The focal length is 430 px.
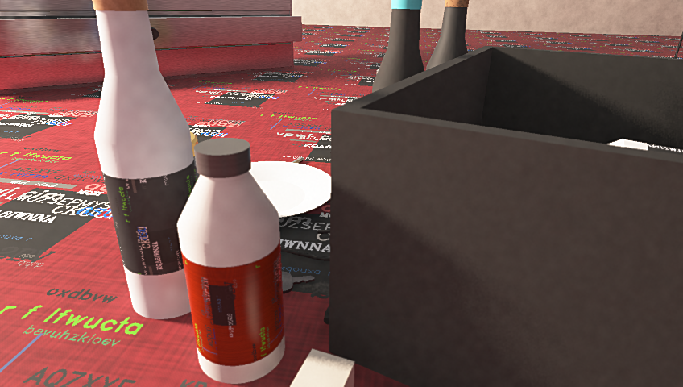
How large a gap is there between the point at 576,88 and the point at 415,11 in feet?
0.76

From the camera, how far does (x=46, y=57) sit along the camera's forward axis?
3.336ft

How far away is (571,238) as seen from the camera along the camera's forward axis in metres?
0.19

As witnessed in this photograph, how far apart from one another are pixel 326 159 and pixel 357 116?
428mm

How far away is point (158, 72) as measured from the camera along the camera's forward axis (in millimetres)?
279

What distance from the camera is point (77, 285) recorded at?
360mm

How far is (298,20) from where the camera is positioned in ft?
4.21

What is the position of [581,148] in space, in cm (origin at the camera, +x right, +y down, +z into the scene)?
(9.9, -1.8, 17.8)

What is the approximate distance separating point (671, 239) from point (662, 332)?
0.150 feet

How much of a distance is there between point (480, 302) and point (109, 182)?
0.24m

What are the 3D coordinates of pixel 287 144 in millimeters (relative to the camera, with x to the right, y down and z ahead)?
(-88, -80, 707)

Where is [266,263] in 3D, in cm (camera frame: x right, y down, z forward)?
(-4.3, 4.0, 24.9)

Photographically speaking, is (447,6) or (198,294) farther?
(447,6)

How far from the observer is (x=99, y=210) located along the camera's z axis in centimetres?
48.2

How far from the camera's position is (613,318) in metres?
0.20

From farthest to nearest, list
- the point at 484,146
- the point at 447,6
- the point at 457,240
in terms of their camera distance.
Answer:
the point at 447,6
the point at 457,240
the point at 484,146

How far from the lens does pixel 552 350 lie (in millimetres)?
217

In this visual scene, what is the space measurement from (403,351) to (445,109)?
225 mm

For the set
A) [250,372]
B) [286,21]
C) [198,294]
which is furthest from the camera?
[286,21]

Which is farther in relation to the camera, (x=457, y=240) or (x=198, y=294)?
(x=198, y=294)

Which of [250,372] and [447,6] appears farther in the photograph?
[447,6]

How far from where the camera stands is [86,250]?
409 millimetres

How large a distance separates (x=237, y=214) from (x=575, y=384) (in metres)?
0.20
